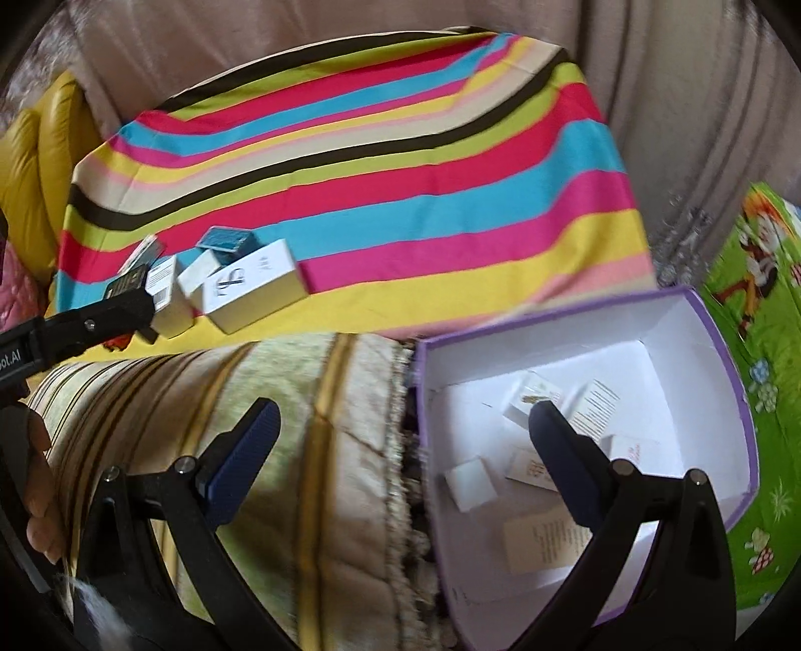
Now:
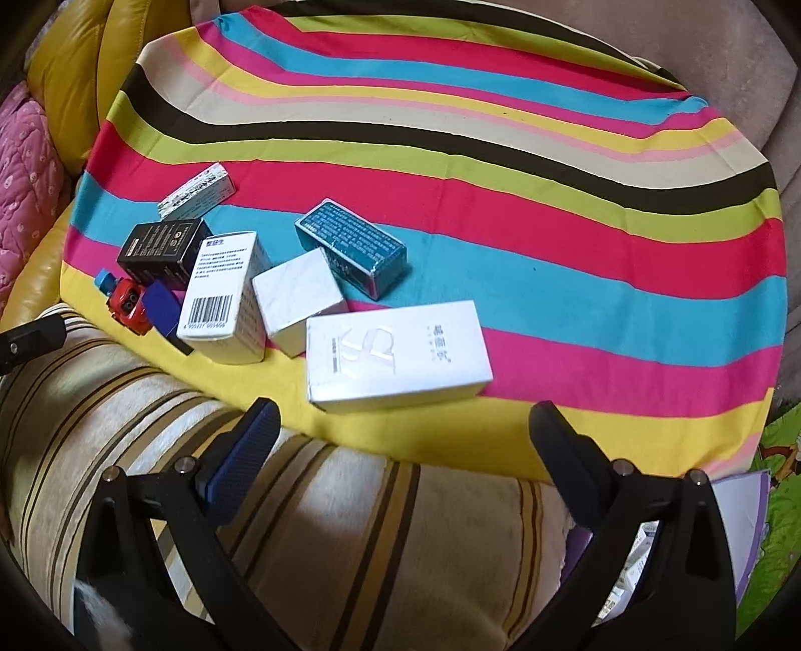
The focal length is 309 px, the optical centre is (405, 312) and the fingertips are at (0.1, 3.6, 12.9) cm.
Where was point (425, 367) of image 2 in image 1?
[258, 276]
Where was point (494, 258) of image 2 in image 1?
[322, 219]
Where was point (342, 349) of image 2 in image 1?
[218, 285]
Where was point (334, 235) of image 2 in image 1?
[216, 241]
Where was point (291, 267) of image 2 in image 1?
[195, 263]
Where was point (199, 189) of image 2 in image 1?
[142, 252]
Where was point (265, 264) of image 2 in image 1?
[182, 268]
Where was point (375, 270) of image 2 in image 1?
[237, 248]
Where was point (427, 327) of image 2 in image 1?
[258, 259]
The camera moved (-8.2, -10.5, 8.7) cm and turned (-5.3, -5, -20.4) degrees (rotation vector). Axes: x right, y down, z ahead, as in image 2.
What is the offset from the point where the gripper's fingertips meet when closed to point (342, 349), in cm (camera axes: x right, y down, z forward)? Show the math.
Same point in image 1: (218, 285)
Lens distortion: too large to triangulate
Depth ≈ 13.5 cm
Right of the camera = (x - centre x) × depth / focal length = (342 - 405) × 13.5 / 309 = -2.8 cm
Down from the camera = (y - centre y) × depth / focal length = (349 - 312) × 13.5 / 309 = 1.6 cm
From the fingertips = (right, down, depth) - fingertips = (-2.8, 1.6, 13.5) - (0.1, 3.6, 12.9) = (-2.9, -2.0, 0.6) cm
If I closed now, would that point be between the fingertips? maybe
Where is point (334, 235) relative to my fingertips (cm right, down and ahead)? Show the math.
Same point in image 1: (216, 241)
Lens distortion: too large to triangulate
Depth ≈ 17.4 cm
Right of the camera ≈ -4.1 cm
Down from the camera ≈ -4.5 cm
From the fingertips = (right, down, depth) - fingertips = (-4.1, -4.5, 17.4) - (0.1, 3.6, 12.9) = (-4.2, -8.1, 4.5) cm
If I closed now, would that point be between the fingertips? no
